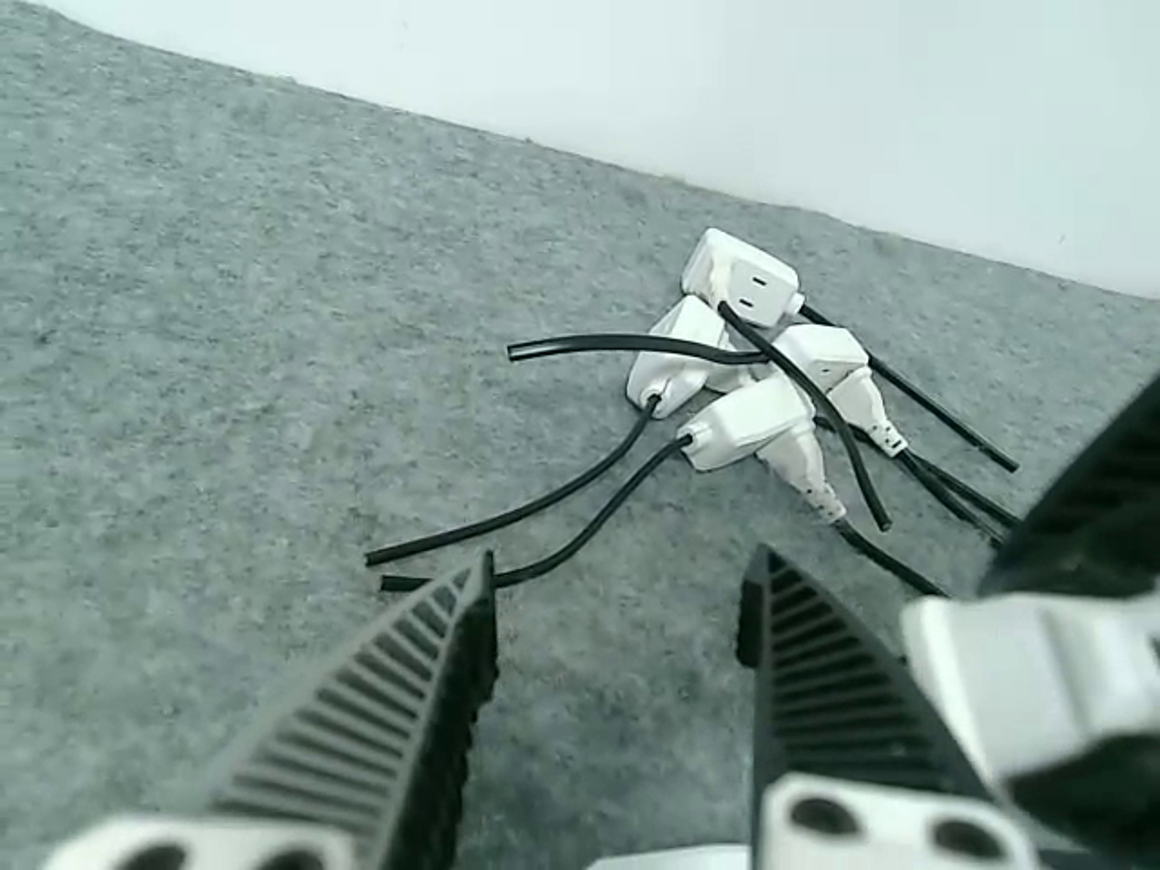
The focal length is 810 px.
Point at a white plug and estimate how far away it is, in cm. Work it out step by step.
Location: (727, 270)
Edges: (692, 257), (797, 310)
Size in the image = sqrt((797 - 692)**2 + (310 - 257)**2) = 118 px
Physical size ~ 5.9 cm
Distance = focal length * physical size / size in the image = 810 * 5.9 / 118 = 40.5 cm
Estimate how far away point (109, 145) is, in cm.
32.0
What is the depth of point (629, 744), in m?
0.22
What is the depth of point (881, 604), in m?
0.30
